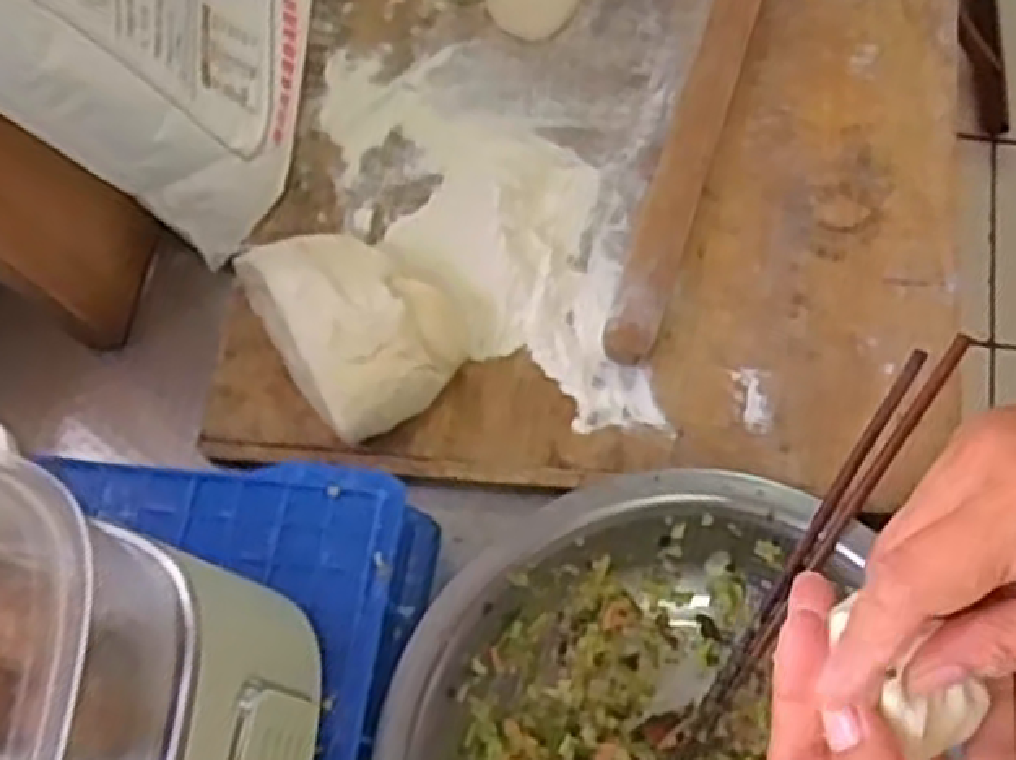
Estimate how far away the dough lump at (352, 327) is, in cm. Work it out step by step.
Edge pixels: (299, 235), (405, 423)
Real span ≈ 11.0 cm
Span in pixels = √((405 − 299)² + (423 − 235)²) = 216 px
Focal length ≈ 1170 px
Distance = focal length × real span ÷ span in pixels = 1170 × 11.0 ÷ 216 = 59.6 cm
